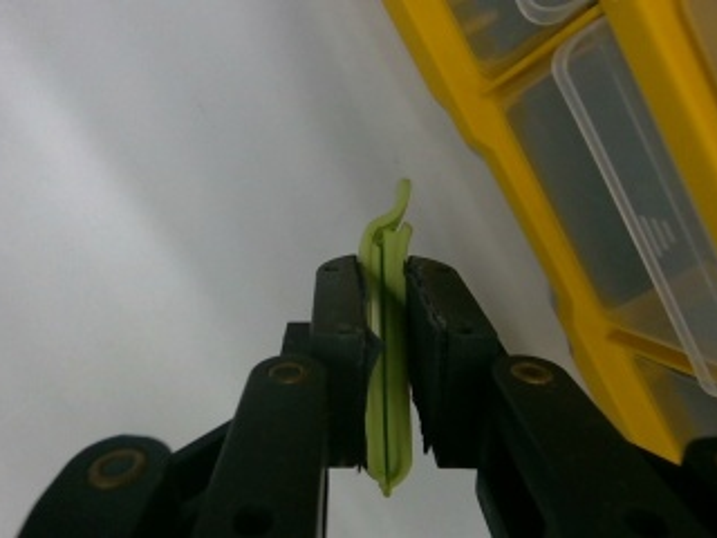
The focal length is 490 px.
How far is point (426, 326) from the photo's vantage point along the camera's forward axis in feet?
0.264

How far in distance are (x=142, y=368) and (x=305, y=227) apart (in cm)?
9.9

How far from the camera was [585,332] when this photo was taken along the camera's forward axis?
21.7 cm

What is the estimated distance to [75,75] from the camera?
20.6 centimetres

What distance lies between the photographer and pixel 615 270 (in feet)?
0.621

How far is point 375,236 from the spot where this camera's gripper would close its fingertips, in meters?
0.025

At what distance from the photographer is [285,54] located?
21.5cm

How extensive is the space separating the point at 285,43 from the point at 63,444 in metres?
0.209

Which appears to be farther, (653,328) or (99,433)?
(99,433)

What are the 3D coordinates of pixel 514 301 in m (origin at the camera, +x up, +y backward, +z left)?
(-0.016, -0.237, -0.075)

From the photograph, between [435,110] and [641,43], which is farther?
[435,110]

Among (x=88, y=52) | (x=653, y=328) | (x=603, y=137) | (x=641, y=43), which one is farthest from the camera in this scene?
(x=88, y=52)

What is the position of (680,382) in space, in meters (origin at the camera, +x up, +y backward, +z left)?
(-0.044, -0.191, -0.124)

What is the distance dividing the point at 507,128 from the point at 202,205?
135 millimetres

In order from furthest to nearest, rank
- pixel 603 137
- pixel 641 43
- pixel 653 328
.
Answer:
pixel 653 328 > pixel 603 137 > pixel 641 43

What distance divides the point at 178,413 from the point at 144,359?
3.0 centimetres

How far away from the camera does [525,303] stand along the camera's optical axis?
0.781 ft

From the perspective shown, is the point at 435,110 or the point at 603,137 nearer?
the point at 603,137

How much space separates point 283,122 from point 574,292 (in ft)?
0.487

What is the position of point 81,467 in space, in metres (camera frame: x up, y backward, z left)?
(-0.023, -0.054, 0.031)

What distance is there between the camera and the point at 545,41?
0.481 feet

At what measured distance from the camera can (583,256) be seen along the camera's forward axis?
204mm

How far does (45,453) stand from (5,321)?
64mm

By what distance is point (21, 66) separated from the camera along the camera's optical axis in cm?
20.3

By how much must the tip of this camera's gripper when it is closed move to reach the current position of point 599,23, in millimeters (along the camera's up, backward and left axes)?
(66, -8, -54)

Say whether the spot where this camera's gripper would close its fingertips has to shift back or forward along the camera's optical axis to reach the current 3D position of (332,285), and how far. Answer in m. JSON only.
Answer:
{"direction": "back", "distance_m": 0.026}

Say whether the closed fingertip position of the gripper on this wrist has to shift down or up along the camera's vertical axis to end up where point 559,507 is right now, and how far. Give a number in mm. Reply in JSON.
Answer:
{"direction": "down", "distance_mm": 18}
